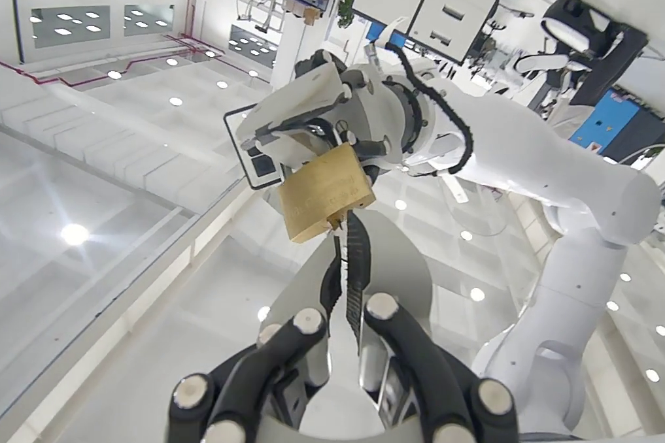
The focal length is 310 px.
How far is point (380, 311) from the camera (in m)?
0.09
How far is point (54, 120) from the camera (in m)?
3.49
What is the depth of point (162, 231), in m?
3.41
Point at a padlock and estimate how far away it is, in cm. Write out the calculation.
Location: (326, 190)
Edge pixels: (282, 213), (364, 172)
Apparent size = √((364 − 282)² + (213 − 172)²) = 92 px
Physical size ≈ 4.5 cm
Depth = focal length × physical size ÷ apparent size = 310 × 4.5 ÷ 92 = 15.2 cm
